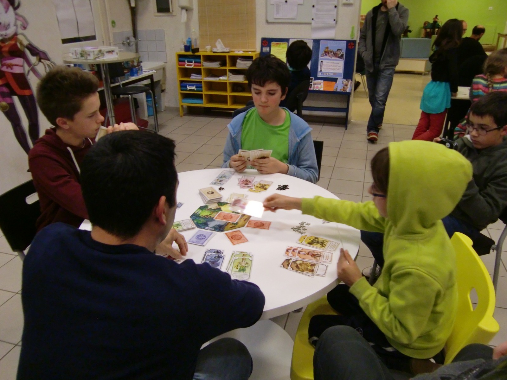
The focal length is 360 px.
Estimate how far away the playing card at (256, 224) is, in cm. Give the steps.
Opposite edges: (247, 223), (270, 225)
Physical span ≈ 9.8 cm
Span in pixels = √((270 − 247)² + (225 − 223)²) = 23 px
Distance from the camera = focal length × physical span / span in pixels = 360 × 9.8 / 23 = 153.4 cm
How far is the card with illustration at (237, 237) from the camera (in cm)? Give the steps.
Opposite edges: (224, 233), (248, 241)
Physical span ≈ 9.7 cm
Span in pixels = √((248 − 224)² + (241 − 233)²) = 25 px
Distance from the camera = focal length × physical span / span in pixels = 360 × 9.7 / 25 = 139.7 cm
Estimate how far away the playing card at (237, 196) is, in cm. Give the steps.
Opposite edges: (227, 201), (246, 195)
Physical span ≈ 9.9 cm
Span in pixels = √((246 − 227)² + (201 − 195)²) = 20 px
Distance from the camera = focal length × physical span / span in pixels = 360 × 9.9 / 20 = 178.2 cm
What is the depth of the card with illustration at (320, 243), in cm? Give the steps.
Opposite edges: (299, 238), (337, 247)
Physical span ≈ 15.3 cm
Span in pixels = √((337 − 299)² + (247 − 238)²) = 39 px
Distance from the camera = focal length × physical span / span in pixels = 360 × 15.3 / 39 = 141.2 cm
